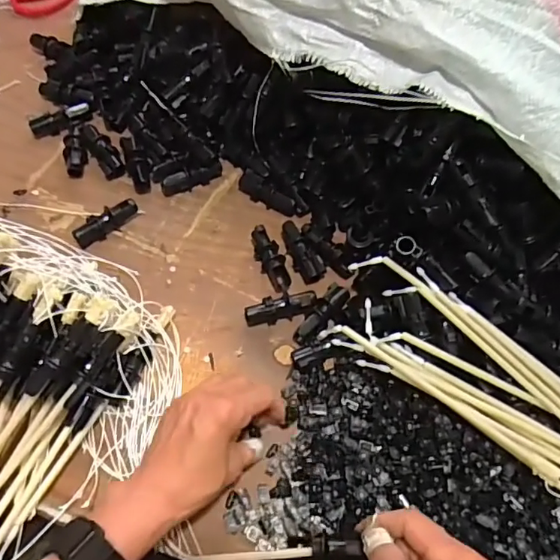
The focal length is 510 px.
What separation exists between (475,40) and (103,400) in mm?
421

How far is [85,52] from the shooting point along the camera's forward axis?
58.8cm

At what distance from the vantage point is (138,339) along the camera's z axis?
43.0 cm

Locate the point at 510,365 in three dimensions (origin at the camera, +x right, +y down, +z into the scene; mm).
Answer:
(194, 71, 429)

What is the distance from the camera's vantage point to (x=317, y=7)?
1.464 feet

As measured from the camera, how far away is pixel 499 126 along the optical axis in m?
0.413

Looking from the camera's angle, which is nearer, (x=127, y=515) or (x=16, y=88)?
(x=127, y=515)

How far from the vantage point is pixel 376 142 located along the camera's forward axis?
0.488m

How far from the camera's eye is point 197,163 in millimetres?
529

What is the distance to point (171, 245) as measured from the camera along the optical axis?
0.513 metres

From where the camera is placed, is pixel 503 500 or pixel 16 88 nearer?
pixel 503 500

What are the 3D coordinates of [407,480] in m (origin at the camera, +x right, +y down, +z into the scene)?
(0.100, 0.157, 0.399)

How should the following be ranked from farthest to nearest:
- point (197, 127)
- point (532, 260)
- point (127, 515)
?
point (197, 127) → point (532, 260) → point (127, 515)

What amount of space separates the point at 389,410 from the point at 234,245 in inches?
8.60

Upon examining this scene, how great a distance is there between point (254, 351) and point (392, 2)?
1.059 ft

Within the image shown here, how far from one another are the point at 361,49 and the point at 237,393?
0.321 metres

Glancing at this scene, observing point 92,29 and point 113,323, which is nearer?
point 113,323

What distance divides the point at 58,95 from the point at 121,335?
329 mm

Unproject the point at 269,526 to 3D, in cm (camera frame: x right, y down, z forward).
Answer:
(-0.8, 18.8, 38.9)

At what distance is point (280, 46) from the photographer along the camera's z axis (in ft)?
1.574

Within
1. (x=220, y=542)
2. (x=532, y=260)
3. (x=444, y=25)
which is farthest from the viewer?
(x=532, y=260)

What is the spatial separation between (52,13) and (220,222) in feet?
1.273

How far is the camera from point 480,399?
1.377 feet
